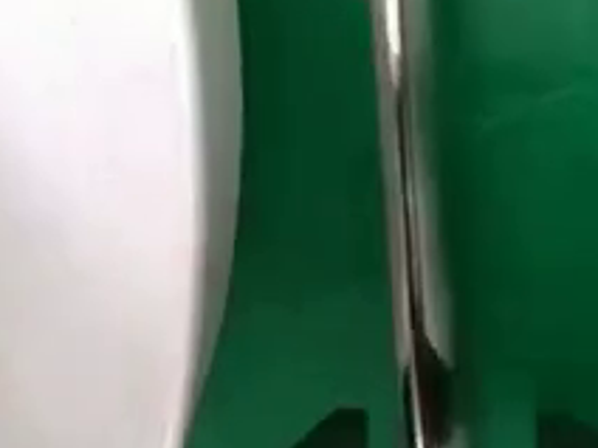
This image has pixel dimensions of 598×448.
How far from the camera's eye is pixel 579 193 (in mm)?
100

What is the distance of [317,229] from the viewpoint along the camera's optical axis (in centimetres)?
12.0

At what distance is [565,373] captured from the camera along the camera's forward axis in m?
0.11

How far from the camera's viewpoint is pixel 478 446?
0.385 ft

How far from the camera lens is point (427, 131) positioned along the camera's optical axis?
10.4 cm

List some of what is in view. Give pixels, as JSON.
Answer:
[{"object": "fork", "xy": [413, 212]}]

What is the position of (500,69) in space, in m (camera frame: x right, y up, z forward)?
(0.022, 0.017, 0.100)

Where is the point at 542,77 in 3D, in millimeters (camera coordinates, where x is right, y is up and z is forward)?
(26, 16, 98)

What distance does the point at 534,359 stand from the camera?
0.11 metres

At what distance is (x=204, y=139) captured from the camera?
10.6 cm

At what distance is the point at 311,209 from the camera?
11.9 cm
